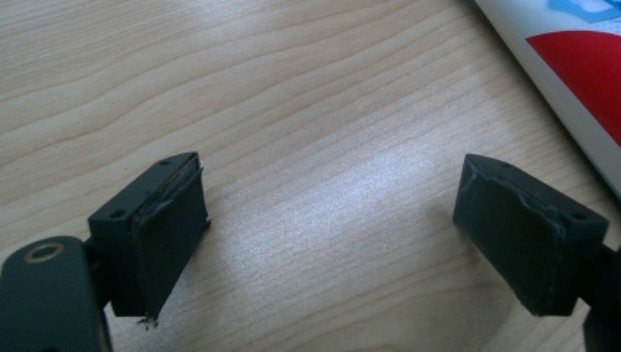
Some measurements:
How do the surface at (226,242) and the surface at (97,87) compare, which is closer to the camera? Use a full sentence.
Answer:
Between the surface at (226,242) and the surface at (97,87), the one closer to the camera is the surface at (226,242).
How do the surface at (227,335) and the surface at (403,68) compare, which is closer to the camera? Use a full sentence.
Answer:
Between the surface at (227,335) and the surface at (403,68), the one closer to the camera is the surface at (227,335).
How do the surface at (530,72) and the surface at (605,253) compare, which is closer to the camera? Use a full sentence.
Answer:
Between the surface at (530,72) and the surface at (605,253), the one closer to the camera is the surface at (605,253).
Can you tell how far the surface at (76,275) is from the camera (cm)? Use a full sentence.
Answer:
Measured from the camera, the surface at (76,275) is 5.6 cm away.
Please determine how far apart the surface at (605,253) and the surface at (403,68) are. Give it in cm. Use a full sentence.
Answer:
The real-world distance between the surface at (605,253) and the surface at (403,68) is approximately 9.4 cm.
